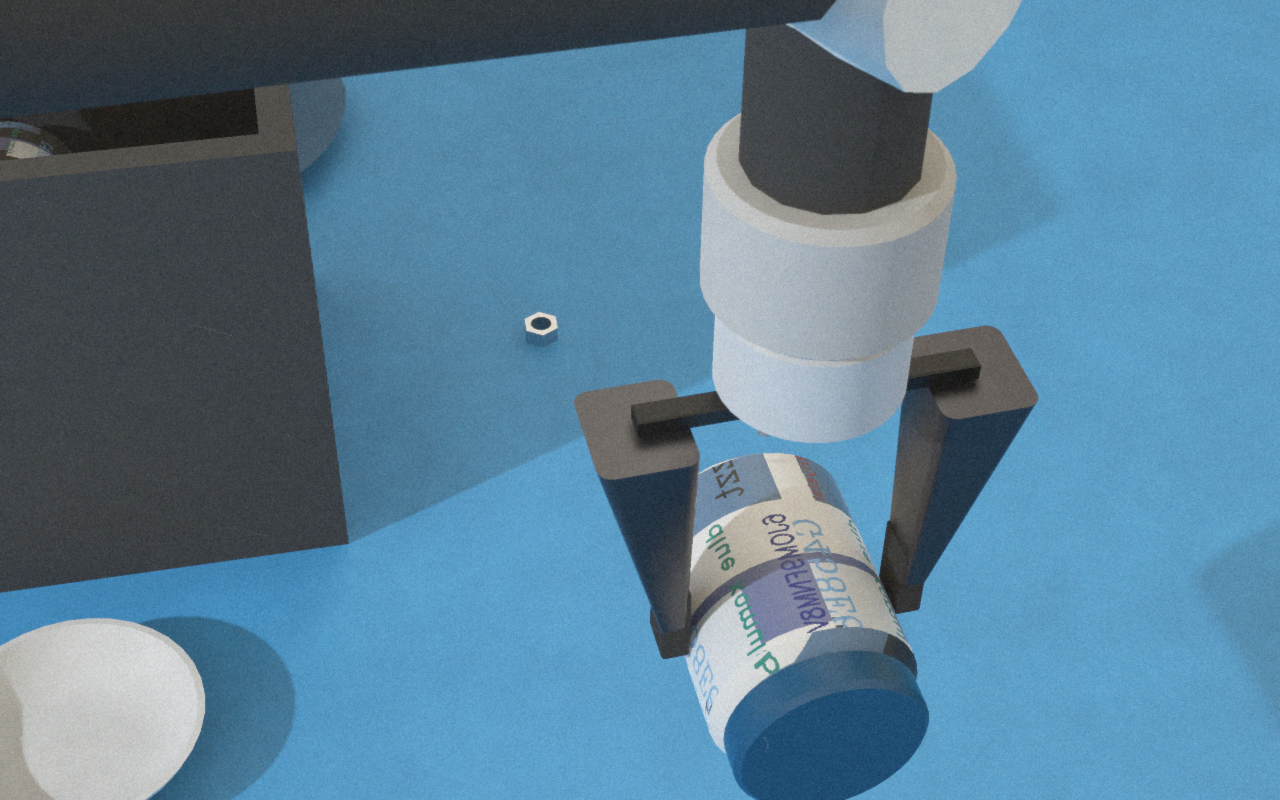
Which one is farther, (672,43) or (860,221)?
(672,43)

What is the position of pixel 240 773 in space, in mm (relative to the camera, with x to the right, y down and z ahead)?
(-164, 153, 760)

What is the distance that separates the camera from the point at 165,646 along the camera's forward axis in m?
0.780

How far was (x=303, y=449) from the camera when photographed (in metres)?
0.809

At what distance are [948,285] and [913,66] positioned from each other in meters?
0.594

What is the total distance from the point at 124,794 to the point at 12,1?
552 millimetres

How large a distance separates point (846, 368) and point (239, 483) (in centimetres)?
40.0

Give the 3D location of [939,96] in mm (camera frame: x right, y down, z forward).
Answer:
(183, -185, 1132)

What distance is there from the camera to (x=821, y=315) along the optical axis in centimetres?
47.1

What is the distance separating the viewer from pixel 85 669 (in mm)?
788

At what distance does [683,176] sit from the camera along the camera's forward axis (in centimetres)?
106.8

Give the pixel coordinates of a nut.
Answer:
(538, 334)

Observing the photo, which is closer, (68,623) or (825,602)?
(825,602)

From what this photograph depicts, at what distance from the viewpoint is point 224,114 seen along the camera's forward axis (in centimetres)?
90.3

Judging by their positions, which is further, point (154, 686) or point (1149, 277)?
point (1149, 277)

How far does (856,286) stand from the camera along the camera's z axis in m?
0.464

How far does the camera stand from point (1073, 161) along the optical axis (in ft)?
3.559

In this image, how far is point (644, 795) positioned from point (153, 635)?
0.715ft
